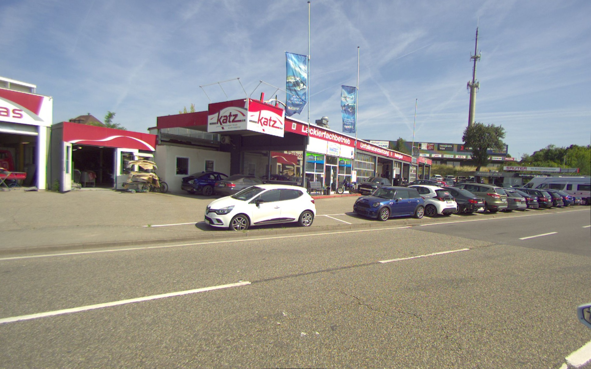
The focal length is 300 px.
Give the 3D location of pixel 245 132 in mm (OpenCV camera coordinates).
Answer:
(-3874, -3852, 22542)

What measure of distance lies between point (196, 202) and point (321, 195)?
847cm

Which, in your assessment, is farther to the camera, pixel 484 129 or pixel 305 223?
pixel 484 129

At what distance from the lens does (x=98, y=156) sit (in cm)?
2414

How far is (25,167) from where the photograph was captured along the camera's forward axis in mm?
18592

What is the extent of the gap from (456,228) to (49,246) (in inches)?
478

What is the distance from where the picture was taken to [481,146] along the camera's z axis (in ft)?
261

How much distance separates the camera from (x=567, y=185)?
3062cm

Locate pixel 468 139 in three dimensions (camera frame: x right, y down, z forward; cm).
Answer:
(4455, -1185, 7897)

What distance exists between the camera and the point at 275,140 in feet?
69.2

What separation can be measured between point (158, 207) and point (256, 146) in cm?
1003

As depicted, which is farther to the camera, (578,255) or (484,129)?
(484,129)

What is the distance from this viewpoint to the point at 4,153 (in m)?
19.4

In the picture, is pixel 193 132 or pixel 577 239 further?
pixel 193 132

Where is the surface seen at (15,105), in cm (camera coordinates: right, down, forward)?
(-1421, -395, 1524)

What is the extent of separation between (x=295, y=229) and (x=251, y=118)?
7610mm

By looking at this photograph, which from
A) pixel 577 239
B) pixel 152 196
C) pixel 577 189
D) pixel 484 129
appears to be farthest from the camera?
pixel 484 129

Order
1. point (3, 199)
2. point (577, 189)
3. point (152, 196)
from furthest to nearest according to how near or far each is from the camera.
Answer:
point (577, 189) > point (152, 196) > point (3, 199)

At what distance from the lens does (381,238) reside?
8828 mm

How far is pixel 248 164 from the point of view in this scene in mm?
24124

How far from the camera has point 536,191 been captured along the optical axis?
22.8 metres

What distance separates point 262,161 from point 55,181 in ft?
47.7

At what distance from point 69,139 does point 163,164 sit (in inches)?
191
